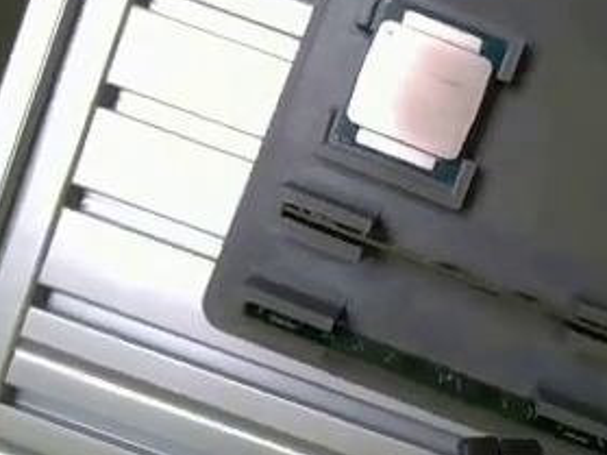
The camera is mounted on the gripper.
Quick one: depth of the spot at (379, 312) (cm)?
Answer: ~31.1 cm
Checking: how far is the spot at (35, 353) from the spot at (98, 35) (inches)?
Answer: ~4.8 in
